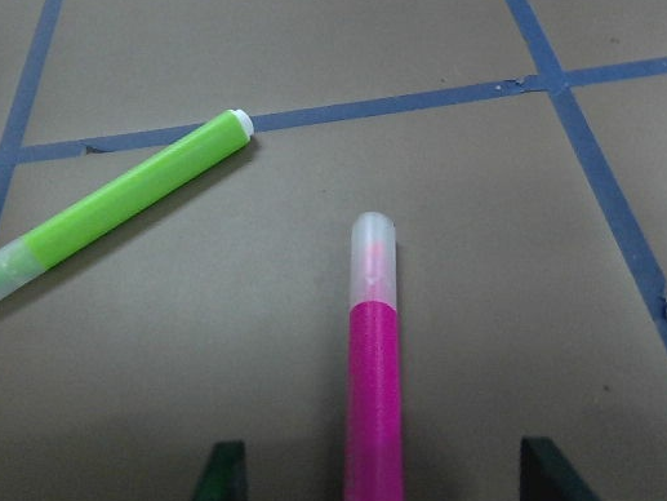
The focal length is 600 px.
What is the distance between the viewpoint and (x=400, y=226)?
223 millimetres

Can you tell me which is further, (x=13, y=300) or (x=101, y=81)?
(x=101, y=81)

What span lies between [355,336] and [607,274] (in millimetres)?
88

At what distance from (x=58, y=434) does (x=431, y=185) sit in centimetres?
15.5

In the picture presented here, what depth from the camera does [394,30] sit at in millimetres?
288

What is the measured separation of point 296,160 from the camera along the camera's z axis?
0.808 ft

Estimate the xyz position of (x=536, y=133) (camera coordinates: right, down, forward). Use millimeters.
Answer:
(81, -47, 241)

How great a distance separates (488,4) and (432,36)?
0.036 m

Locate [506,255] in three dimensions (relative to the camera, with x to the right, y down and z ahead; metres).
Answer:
(0.061, 0.002, 0.210)

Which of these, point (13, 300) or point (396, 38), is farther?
point (396, 38)

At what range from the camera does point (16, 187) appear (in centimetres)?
25.5

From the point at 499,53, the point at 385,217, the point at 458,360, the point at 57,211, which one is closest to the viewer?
the point at 458,360

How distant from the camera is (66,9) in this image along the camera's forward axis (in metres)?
0.330

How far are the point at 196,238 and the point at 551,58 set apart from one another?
0.172 meters

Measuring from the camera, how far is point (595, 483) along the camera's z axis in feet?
0.540

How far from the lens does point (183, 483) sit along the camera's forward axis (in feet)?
0.580

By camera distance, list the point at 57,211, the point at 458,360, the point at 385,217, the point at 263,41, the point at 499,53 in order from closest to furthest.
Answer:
1. the point at 458,360
2. the point at 385,217
3. the point at 57,211
4. the point at 499,53
5. the point at 263,41

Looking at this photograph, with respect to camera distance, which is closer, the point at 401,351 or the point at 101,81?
the point at 401,351

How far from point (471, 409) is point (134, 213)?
0.144 meters

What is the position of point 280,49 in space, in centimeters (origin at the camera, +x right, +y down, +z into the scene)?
(-2.5, -9.6, 28.9)

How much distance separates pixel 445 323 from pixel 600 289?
0.053 m

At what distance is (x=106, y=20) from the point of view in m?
0.319

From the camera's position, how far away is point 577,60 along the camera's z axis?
26.3 cm
